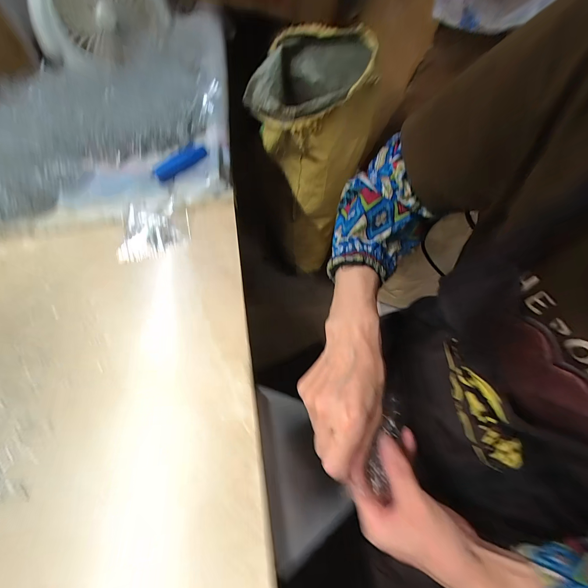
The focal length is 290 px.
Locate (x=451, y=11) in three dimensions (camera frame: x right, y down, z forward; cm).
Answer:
(32.1, -57.9, 59.3)

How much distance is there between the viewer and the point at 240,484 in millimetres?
253

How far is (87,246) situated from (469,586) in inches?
21.32

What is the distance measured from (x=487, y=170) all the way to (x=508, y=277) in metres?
0.10

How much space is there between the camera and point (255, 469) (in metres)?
0.26

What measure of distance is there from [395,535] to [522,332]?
0.652ft

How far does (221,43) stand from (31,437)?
0.97m

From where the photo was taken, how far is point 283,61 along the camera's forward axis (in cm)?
73.4

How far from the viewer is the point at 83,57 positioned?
1.826 ft

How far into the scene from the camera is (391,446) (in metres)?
0.26

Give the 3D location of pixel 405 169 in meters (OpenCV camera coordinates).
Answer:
(0.114, -0.126, 0.294)

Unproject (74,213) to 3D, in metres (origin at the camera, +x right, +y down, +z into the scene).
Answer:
(-0.330, -0.121, 0.436)

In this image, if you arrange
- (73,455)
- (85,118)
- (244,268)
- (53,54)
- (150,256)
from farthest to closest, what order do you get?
1. (244,268)
2. (53,54)
3. (85,118)
4. (150,256)
5. (73,455)

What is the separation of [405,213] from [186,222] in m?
0.30

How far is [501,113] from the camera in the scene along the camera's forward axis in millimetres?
232

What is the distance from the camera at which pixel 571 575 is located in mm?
216

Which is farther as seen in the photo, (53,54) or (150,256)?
(53,54)

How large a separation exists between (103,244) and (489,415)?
0.53 meters

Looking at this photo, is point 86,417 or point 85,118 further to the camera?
point 85,118

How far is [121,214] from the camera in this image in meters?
0.43

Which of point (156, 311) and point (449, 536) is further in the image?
point (156, 311)

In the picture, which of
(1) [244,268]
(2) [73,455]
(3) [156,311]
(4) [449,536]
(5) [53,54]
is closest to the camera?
(4) [449,536]

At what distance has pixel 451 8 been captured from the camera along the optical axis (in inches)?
23.19
